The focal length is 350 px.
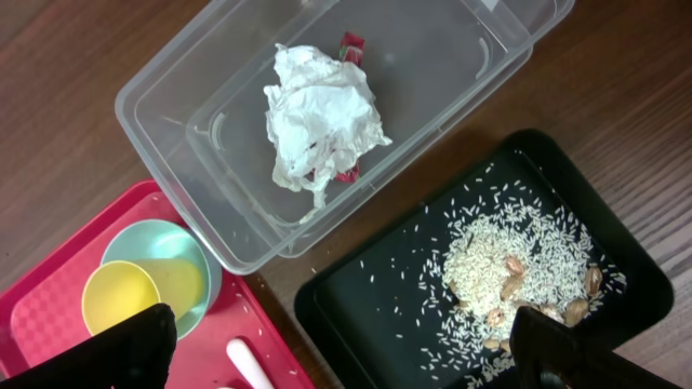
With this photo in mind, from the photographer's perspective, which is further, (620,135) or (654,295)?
(620,135)

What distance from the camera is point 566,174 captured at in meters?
0.304

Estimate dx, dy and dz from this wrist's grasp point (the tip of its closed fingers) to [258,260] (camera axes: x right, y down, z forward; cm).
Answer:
(-6.2, 1.5, 16.6)

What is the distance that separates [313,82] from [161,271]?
0.685 feet

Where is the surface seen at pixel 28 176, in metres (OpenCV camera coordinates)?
(-0.376, -0.020, 0.416)

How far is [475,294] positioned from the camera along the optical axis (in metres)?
0.330

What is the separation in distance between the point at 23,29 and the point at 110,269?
1.157ft

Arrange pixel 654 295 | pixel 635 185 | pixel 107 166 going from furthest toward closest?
pixel 107 166
pixel 635 185
pixel 654 295

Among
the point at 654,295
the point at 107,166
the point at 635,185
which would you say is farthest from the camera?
the point at 107,166

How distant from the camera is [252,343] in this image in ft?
1.191

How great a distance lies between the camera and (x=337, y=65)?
1.011 ft

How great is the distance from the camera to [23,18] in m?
0.426

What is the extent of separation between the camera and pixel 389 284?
344mm

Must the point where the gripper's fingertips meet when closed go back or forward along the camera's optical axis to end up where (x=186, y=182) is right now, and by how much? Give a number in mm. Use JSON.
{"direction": "forward", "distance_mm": 200}

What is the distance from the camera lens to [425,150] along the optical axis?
0.345 m

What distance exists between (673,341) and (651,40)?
0.890ft

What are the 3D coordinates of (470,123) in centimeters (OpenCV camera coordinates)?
(12.4, -6.8, 34.0)

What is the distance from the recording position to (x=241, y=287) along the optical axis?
0.359 meters

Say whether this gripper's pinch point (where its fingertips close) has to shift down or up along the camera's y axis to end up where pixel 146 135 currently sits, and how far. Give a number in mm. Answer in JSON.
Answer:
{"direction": "up", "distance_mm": 82}

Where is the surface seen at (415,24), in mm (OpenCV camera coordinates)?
(73, -169, 349)

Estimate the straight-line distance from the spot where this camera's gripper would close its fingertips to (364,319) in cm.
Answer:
26.9

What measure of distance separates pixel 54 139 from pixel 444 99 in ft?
1.472

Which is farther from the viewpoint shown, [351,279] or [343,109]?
[351,279]

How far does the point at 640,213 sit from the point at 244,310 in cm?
39.0

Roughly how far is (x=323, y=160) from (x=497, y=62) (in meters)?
0.192

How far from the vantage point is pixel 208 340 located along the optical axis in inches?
14.59

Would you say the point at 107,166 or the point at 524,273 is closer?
the point at 524,273
